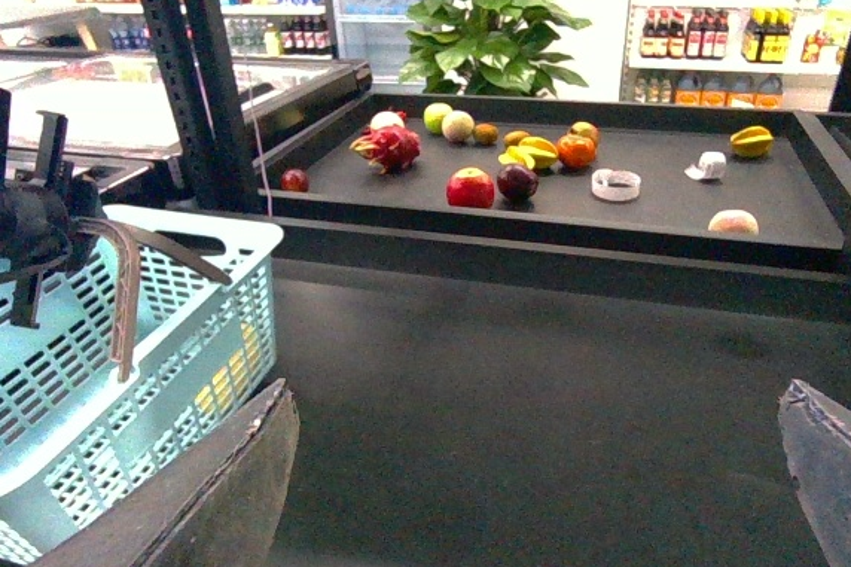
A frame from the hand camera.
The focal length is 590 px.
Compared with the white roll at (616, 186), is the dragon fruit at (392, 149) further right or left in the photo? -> left
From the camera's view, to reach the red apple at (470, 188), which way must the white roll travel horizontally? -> left
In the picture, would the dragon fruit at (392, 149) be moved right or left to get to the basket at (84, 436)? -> left
